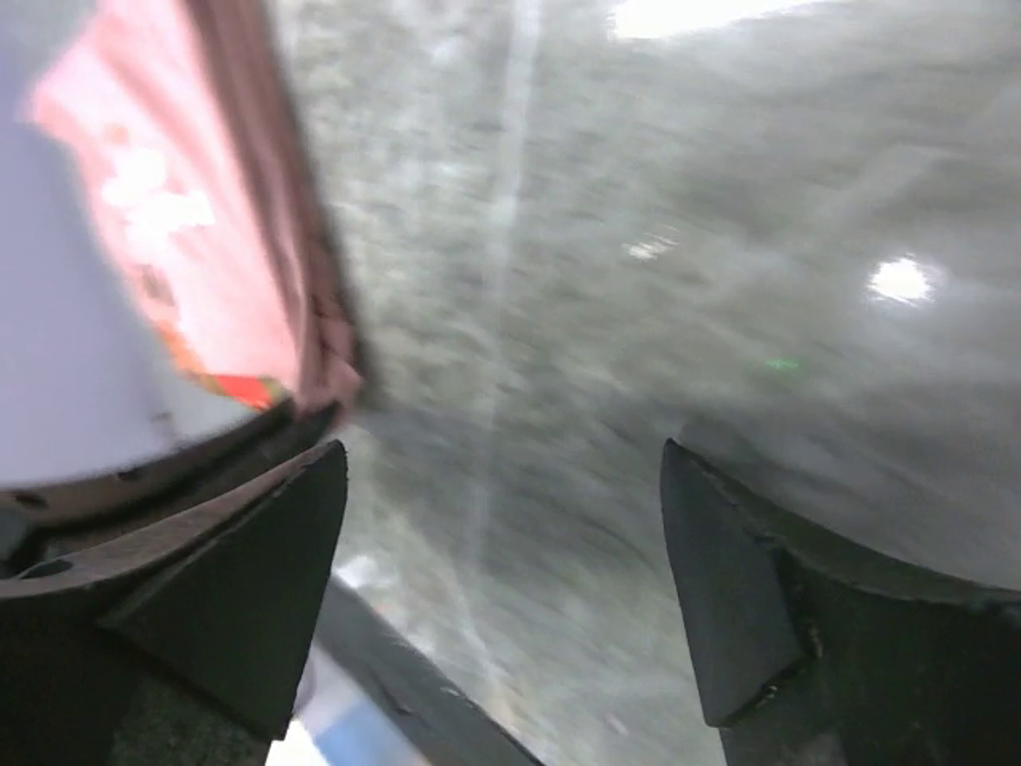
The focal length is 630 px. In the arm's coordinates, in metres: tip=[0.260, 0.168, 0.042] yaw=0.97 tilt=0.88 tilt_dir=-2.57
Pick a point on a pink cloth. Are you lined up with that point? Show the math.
Pink cloth: at (168, 104)
Going straight down, the gripper lands at: (592, 406)
Gap right in the image ≈ -0.185 m
Gap up in the image ≈ 0.059 m
Image right, in the arm's axes = (cos(yaw), sin(yaw)) = (cos(0.97), sin(0.97)) = (0.565, 0.825)
Image up, in the arm's axes = (-sin(yaw), cos(yaw)) = (-0.825, 0.565)
Move = gap right × image right + gap up × image up = -0.185 × (0.565, 0.825) + 0.059 × (-0.825, 0.565) = (-0.153, -0.119) m
New position = tip + move = (0.260, 0.168) + (-0.153, -0.119) = (0.107, 0.049) m
Distance to move = √((-0.153)² + (-0.119)²) = 0.194 m
Lined up (within 0.02 m)? 0.194 ≥ 0.02, so no
